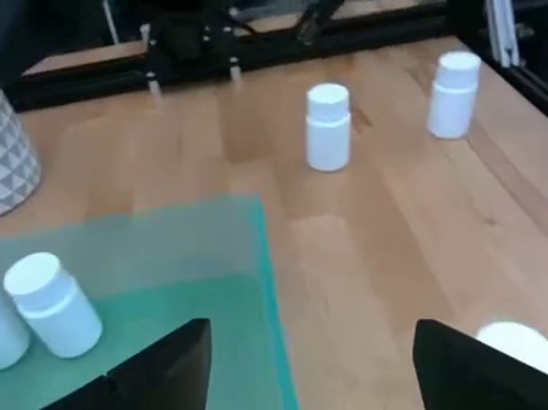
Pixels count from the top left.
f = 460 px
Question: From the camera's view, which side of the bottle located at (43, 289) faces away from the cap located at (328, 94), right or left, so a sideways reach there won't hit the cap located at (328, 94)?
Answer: left

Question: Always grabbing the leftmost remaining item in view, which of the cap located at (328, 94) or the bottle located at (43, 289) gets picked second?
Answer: the cap

